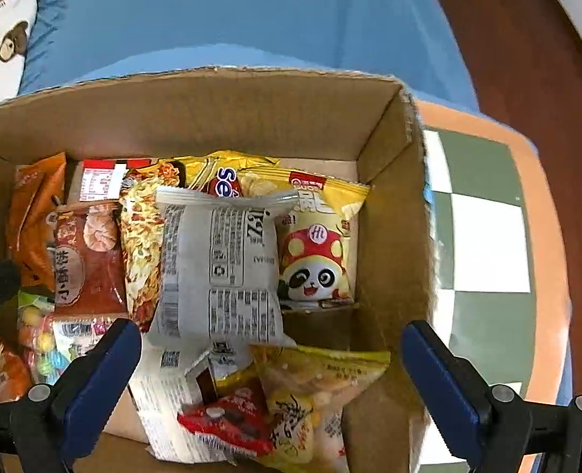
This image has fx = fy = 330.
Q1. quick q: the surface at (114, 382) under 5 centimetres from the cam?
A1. no

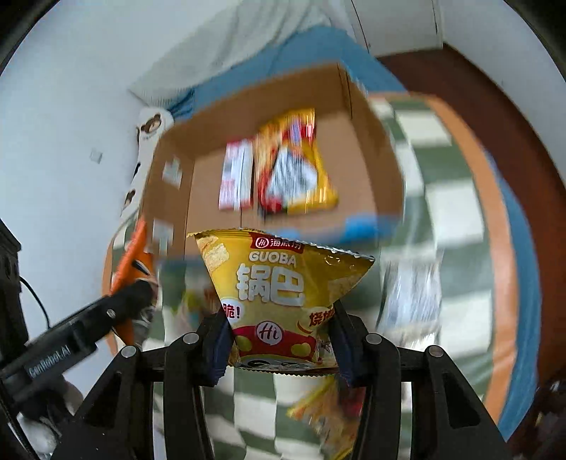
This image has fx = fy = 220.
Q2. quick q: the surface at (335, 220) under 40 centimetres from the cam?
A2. yes

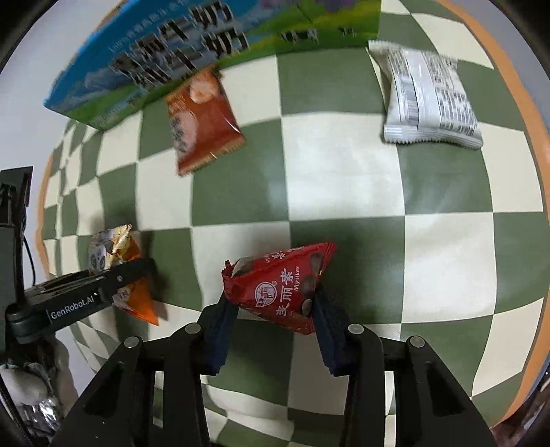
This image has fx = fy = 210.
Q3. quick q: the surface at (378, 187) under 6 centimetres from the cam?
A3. no

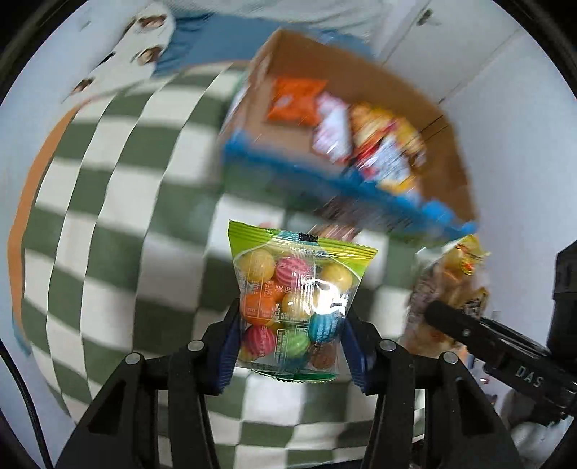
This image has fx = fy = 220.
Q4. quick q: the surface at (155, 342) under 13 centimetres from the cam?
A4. no

